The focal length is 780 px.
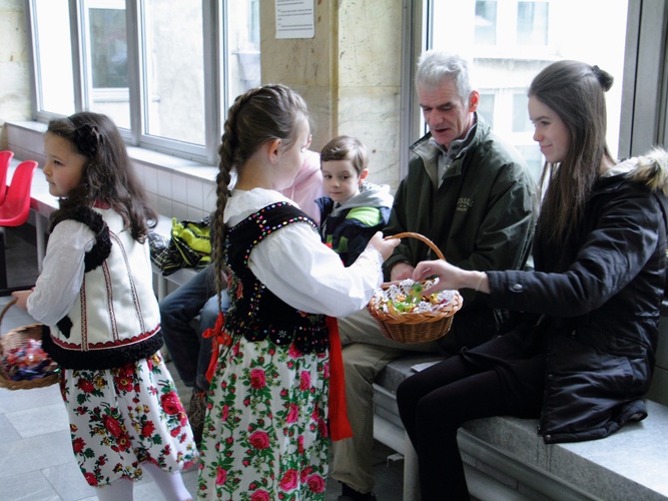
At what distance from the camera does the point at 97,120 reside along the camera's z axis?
2.57 m

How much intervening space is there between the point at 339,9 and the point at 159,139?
9.21 feet

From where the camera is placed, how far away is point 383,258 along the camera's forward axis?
212 cm

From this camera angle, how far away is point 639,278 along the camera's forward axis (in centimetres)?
216

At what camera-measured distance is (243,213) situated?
6.49 ft

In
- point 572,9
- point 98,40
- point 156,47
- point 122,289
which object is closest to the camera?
point 122,289

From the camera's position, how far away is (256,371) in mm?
2041

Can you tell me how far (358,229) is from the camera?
3067 mm

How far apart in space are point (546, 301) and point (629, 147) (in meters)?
1.03

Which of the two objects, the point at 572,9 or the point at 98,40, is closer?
the point at 572,9

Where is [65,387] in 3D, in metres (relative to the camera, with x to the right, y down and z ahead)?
(-0.86, 0.44, 2.51)

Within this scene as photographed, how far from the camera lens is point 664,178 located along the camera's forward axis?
6.95 feet

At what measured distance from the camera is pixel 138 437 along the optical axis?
2.51 m

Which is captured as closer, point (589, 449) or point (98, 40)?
point (589, 449)

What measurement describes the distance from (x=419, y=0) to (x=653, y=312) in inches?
82.2

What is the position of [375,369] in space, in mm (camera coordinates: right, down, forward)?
(145, 419, 2734)

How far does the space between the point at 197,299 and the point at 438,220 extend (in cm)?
134

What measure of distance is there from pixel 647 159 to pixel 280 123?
1.02m

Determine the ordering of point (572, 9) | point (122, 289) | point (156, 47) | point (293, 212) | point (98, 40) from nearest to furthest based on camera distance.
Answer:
point (293, 212) < point (122, 289) < point (572, 9) < point (156, 47) < point (98, 40)

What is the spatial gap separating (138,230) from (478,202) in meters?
1.14

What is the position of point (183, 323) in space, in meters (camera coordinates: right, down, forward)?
(-0.68, 0.33, 3.55)

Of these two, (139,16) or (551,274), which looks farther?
(139,16)

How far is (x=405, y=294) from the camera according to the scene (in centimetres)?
252
